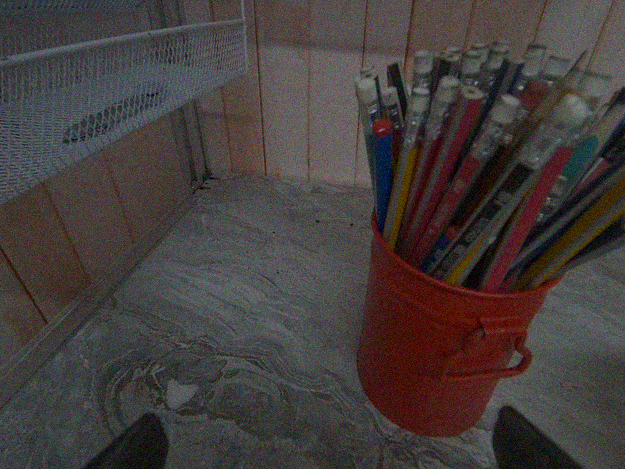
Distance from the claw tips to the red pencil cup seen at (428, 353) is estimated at 3.2 in.
